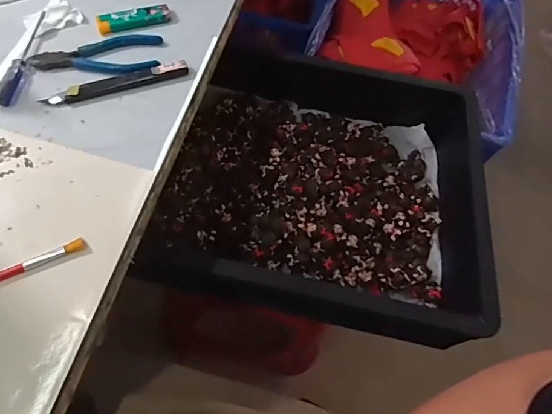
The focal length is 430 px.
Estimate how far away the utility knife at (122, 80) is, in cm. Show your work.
Edges: (40, 102), (188, 66)
Actual size across the view ≈ 15.0 cm
Size in the image = √((188 - 40)² + (102 - 66)²) = 152 px
Distance from the camera = focal length · actual size / size in the image = 430 · 15.0 / 152 = 42.4 cm
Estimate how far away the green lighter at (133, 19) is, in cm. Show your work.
Edges: (97, 25), (170, 11)
Actual size across the view ≈ 8.2 cm
Size in the image = √((170 - 97)² + (25 - 11)²) = 74 px
Distance from the camera = focal length · actual size / size in the image = 430 · 8.2 / 74 = 47.6 cm
